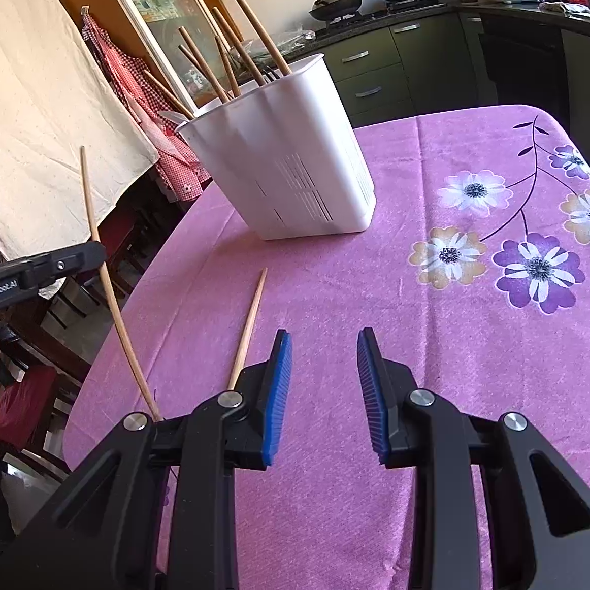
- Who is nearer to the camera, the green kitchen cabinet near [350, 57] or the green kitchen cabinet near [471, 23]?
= green kitchen cabinet near [471, 23]
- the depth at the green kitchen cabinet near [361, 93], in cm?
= 154.2
